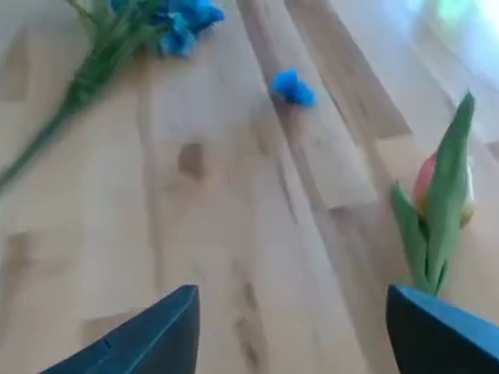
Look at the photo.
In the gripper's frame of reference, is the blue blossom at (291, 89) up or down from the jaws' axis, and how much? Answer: Shift 4.7 centimetres up.
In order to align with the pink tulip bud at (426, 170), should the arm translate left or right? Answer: I'd say right.
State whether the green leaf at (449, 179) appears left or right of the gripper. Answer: My answer: right.
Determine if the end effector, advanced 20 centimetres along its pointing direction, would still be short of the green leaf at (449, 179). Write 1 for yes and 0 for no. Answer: 0
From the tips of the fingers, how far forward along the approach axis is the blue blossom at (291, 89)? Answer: About 22.5 centimetres, forward only.
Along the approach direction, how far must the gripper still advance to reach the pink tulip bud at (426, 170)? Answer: Approx. 13.4 centimetres.
